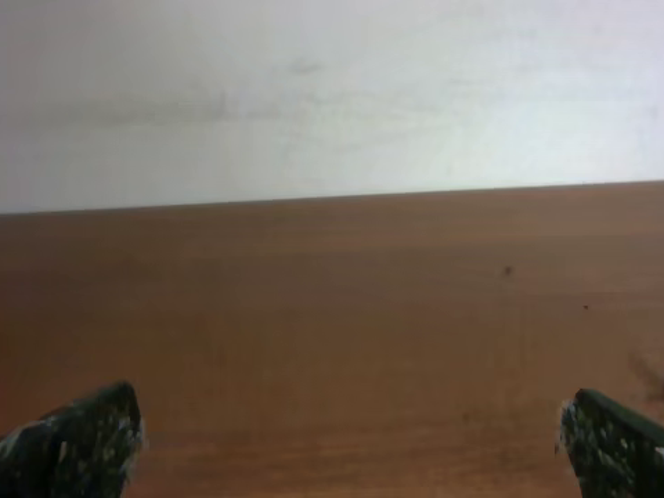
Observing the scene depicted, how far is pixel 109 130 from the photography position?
1.936 ft

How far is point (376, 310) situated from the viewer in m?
0.398

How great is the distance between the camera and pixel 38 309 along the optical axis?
43.9 centimetres

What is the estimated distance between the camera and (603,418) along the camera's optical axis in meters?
0.080

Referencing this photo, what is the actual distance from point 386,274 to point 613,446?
0.369 m

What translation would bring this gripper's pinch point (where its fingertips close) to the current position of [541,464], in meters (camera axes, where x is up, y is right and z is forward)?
(-0.094, 0.119, 0.162)

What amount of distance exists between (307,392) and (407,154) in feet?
1.234

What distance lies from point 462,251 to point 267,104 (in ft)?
0.988

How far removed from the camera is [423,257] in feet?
1.542

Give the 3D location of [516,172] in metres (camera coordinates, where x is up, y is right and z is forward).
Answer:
(0.106, 0.256, 0.605)

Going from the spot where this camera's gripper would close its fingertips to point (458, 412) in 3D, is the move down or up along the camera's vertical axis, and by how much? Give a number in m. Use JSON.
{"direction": "down", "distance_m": 0.076}

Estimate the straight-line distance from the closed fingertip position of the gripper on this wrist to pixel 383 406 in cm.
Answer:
22.5

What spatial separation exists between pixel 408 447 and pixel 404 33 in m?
0.455

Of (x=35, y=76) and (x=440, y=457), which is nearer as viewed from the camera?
(x=440, y=457)

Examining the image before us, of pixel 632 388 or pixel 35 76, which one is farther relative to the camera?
pixel 35 76

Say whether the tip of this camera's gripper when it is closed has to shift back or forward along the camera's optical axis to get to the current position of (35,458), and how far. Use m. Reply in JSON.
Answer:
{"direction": "back", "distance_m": 0.028}

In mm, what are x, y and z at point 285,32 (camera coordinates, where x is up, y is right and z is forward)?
(253, -53, 529)

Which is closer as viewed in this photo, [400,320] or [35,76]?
[400,320]

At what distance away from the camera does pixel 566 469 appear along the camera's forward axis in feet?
0.827

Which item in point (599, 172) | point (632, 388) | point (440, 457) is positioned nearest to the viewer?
point (440, 457)

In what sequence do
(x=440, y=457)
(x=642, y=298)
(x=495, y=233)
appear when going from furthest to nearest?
(x=495, y=233)
(x=642, y=298)
(x=440, y=457)

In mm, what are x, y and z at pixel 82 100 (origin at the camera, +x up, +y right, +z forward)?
(184, -308, 574)

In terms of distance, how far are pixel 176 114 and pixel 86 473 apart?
559 millimetres

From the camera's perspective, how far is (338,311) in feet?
1.314

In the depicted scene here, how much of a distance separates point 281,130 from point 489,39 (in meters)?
0.278

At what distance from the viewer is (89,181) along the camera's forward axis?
0.626 m

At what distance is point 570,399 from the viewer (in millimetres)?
296
